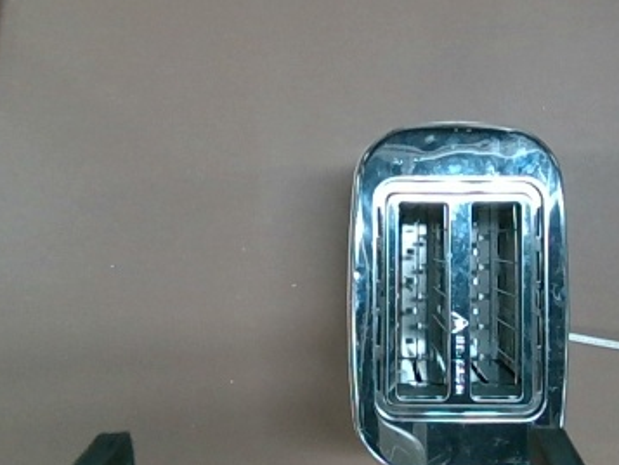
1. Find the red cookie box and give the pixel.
I don't see the red cookie box anywhere in the frame.
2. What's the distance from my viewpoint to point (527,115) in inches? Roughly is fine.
Roughly 25 inches from the viewpoint.
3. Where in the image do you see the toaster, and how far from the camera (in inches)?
(458,316), 18 inches
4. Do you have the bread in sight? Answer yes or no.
no
